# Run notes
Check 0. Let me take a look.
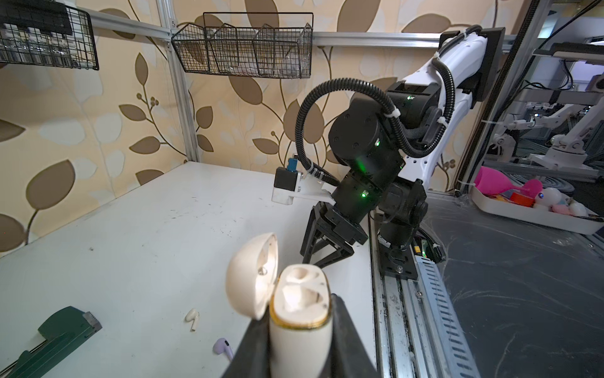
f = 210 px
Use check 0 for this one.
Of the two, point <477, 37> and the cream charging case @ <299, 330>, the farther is point <477, 37>.
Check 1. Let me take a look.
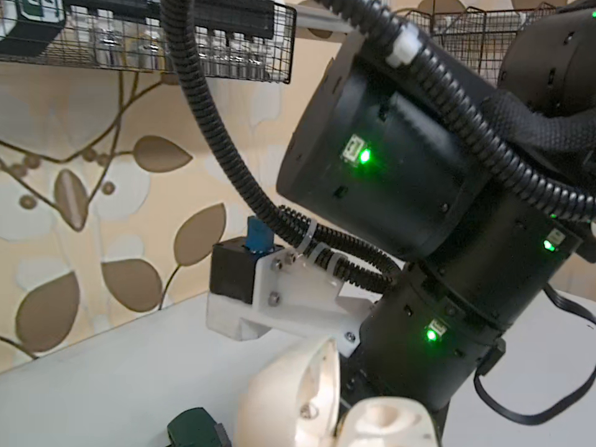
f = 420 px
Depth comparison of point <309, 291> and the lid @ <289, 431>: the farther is point <309, 291>.
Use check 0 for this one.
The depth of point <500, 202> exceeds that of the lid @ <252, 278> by 0.499 metres.
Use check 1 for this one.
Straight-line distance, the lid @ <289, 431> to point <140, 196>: 0.632 metres.
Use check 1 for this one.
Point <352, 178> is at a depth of 0.138 metres.
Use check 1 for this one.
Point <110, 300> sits 0.661 metres from the camera.
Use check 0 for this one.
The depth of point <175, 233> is 0.479 metres.
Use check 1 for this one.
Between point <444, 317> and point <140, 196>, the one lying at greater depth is point <140, 196>.
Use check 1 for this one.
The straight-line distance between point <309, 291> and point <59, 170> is 0.480 metres.
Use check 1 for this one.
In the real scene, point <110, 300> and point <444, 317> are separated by 0.590 metres, point to point.
